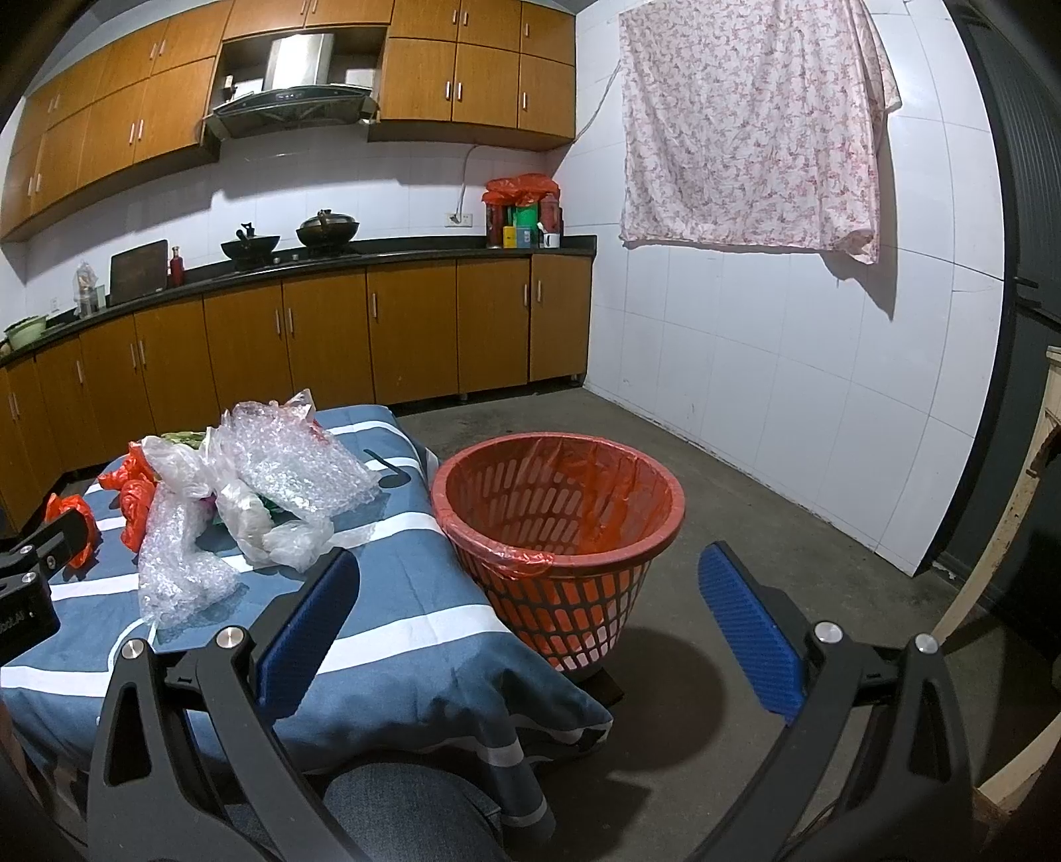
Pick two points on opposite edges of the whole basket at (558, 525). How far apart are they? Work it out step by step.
Real size ≈ 25.4 cm
Edge pixels: (438, 470), (641, 584)
Size in the image = √((641 - 438)² + (584 - 470)²) = 233 px
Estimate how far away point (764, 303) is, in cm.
121.0
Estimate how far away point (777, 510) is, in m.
1.199
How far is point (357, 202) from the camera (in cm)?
183.3
